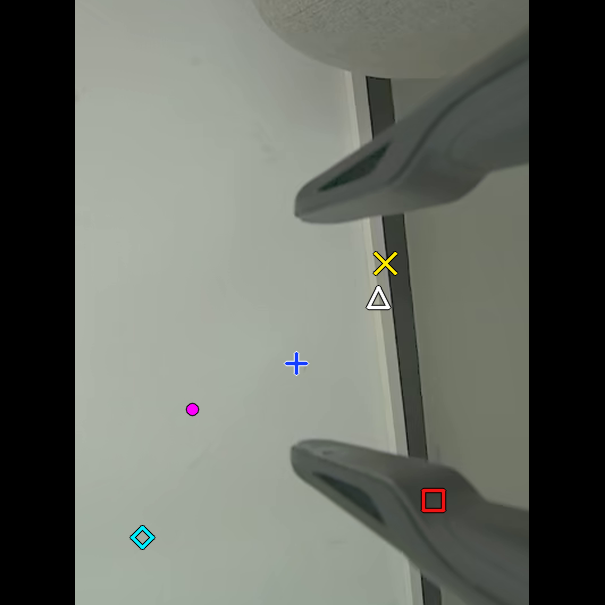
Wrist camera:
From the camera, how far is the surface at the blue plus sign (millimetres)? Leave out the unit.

743

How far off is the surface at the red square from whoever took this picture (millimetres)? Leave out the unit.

82

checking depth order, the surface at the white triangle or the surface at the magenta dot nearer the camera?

surface at the magenta dot

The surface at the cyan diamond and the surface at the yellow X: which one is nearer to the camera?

surface at the cyan diamond

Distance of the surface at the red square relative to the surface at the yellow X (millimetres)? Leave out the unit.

717

